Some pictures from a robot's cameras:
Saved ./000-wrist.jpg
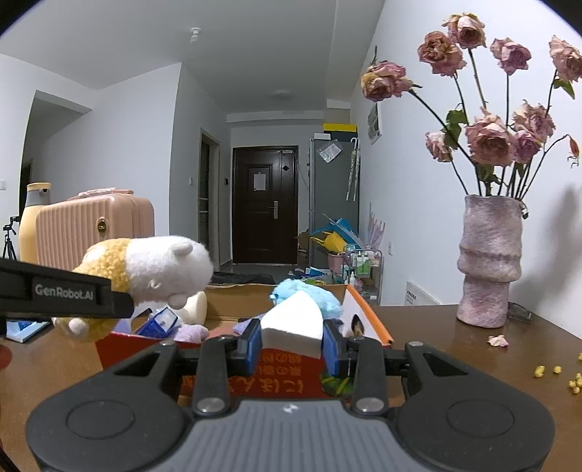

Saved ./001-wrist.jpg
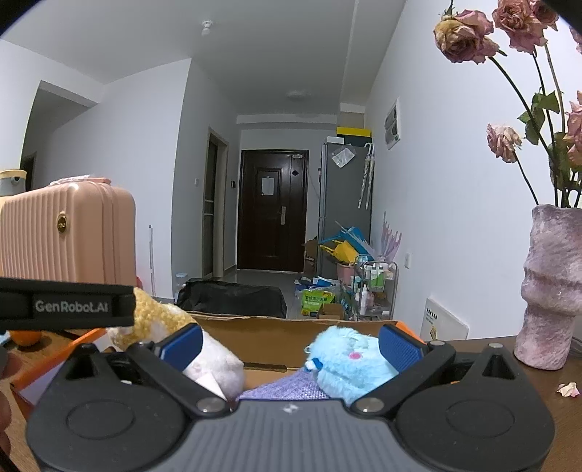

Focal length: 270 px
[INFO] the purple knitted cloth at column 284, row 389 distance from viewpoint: 0.2 meters
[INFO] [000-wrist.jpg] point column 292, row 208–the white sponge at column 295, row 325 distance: 4.7 meters
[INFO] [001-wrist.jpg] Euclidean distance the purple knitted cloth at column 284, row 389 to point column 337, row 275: 2.7 meters
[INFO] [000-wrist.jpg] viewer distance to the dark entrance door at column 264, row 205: 4.8 meters
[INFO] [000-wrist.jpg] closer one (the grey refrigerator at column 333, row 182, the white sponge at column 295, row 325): the white sponge
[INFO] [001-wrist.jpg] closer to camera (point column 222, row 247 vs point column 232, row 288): point column 232, row 288
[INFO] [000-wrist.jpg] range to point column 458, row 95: 0.7 meters
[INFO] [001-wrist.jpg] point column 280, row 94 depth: 3.4 meters
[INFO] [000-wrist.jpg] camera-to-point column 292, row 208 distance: 4.8 meters
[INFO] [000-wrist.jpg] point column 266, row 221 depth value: 4.8 meters
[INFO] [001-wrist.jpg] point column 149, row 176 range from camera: 2.4 meters
